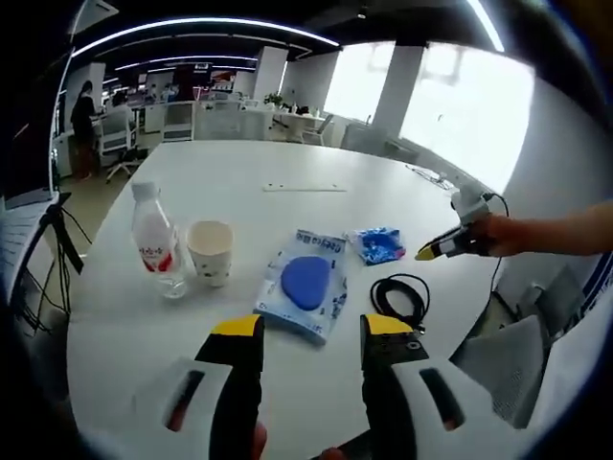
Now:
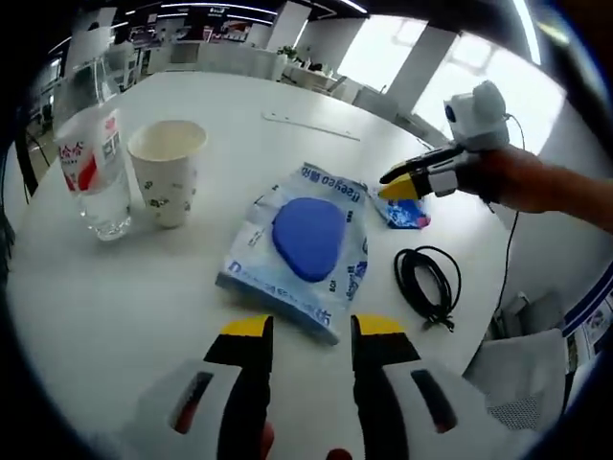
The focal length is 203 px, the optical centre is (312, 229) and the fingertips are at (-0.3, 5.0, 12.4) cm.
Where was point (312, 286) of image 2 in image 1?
[309, 312]
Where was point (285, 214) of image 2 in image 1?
[288, 269]
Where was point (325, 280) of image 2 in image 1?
[317, 308]
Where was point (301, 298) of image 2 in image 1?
[302, 319]
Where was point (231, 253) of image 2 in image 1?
[258, 299]
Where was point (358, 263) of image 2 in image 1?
[341, 295]
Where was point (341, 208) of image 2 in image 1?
[326, 259]
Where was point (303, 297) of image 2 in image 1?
[303, 319]
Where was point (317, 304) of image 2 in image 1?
[312, 322]
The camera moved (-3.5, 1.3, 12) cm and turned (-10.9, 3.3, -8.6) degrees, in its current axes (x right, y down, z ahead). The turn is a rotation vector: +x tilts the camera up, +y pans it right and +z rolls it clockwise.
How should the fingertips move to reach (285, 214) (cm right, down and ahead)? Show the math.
Same point in image 1: (288, 269)
Lens distortion: too large to triangulate
Depth by eye ≈ 21.2 cm
Right of the camera = (x - centre x) * depth / focal length = (285 - 312) * 21.2 / 203 = -2.8 cm
Down from the camera = (y - centre y) * depth / focal length = (214 - 229) * 21.2 / 203 = -1.6 cm
From the fingertips = (right, down, depth) - fingertips = (-2.8, -1.6, 21.2) - (-0.3, 5.0, 12.4) = (-2.5, -6.6, 8.8) cm
If I closed now, would that point be between the fingertips? no
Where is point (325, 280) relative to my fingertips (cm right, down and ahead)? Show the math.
Same point in image 1: (317, 308)
Lens distortion: small
With the camera's turn undone = (317, 308) rotated by (10.9, -3.3, 8.6) degrees = (297, 265)
Shift in x = 297 - 325 = -28 px
Pixels from centre = 297 - 312 = -15 px
Depth = (focal length * move right - pixels from centre * move ahead) / shift = (203 * (-3.5) - (-15) * 12) / (-28) = (-710.5 - (-180)) / (-28) = -530.5 / (-28) = 18.9 cm
Right of the camera = (x - centre x) * depth / focal length = (325 - 312) * 18.9 / 203 = 1.2 cm
Down from the camera = (y - centre y) * depth / focal length = (280 - 229) * 18.9 / 203 = 4.7 cm
From the fingertips = (right, down, depth) - fingertips = (1.2, 4.7, 18.9) - (-0.3, 5.0, 12.4) = (1.5, -0.3, 6.5) cm
If I closed now, would that point be between the fingertips? no
